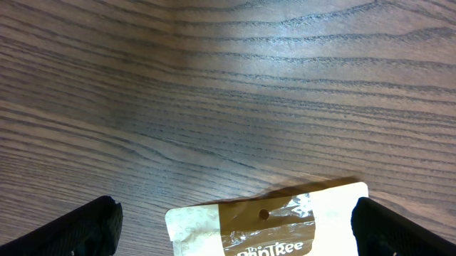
Q: in the tool frame, how should the end effector translate to align with the brown pouch? (Unit: cm) Round it.
=> 5 centimeters to the right; 7 centimeters down
Is the gripper going to be short of the brown pouch even after moving 9.5 centimeters in the direction it points? Reply YES or NO.
=> NO
